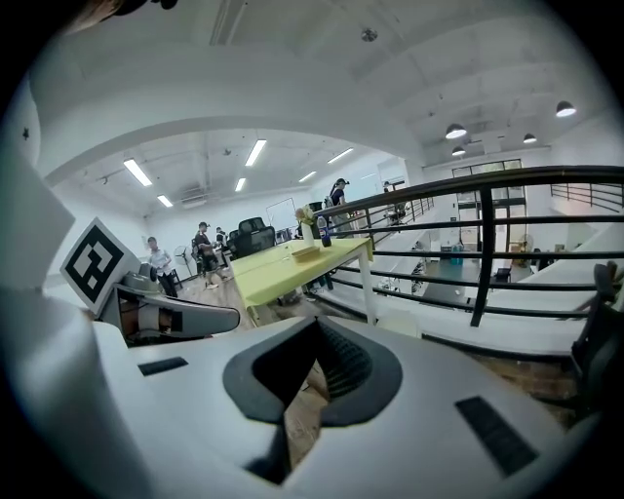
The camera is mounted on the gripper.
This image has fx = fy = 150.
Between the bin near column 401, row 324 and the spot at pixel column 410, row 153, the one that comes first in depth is the bin near column 401, row 324.
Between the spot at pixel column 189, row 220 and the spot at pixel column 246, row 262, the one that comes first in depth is the spot at pixel column 246, row 262.
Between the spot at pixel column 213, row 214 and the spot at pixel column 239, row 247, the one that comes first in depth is the spot at pixel column 239, row 247.
